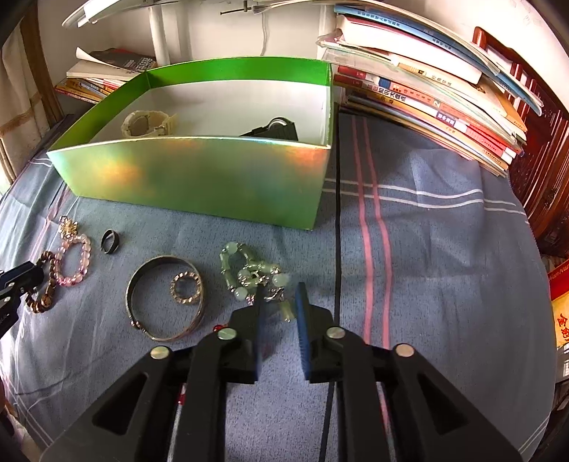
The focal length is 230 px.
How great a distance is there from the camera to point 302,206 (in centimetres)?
14.1

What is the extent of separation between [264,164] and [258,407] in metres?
0.135

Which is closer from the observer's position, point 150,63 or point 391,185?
point 391,185

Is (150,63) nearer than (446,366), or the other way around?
(446,366)

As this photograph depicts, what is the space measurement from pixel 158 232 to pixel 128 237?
0.099 feet

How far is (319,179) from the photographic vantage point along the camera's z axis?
0.392 ft

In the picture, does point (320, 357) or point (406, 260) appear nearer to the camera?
point (320, 357)

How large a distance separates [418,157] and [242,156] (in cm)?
19.2

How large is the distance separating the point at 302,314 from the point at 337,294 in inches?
2.00

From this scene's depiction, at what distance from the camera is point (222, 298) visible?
0.134 m

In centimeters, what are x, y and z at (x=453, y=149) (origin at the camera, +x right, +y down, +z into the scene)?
(23.5, -11.4, 23.5)

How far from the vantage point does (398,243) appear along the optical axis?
15.1 cm

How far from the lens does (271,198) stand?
139 millimetres

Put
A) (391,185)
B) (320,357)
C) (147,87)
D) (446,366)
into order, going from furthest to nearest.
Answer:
(147,87)
(391,185)
(446,366)
(320,357)

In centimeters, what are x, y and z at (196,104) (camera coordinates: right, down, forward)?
(-12.8, -18.7, 27.7)

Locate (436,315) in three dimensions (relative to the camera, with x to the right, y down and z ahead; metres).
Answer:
(0.107, 0.059, 0.125)

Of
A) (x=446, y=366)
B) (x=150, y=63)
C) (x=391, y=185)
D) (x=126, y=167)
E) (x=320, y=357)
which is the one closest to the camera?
(x=320, y=357)

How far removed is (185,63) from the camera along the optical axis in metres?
0.225

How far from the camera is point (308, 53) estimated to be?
36.9 centimetres

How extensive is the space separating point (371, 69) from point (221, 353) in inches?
11.00

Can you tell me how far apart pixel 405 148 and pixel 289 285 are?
0.661 feet

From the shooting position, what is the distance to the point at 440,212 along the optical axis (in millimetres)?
174

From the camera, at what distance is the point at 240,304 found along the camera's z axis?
0.433ft
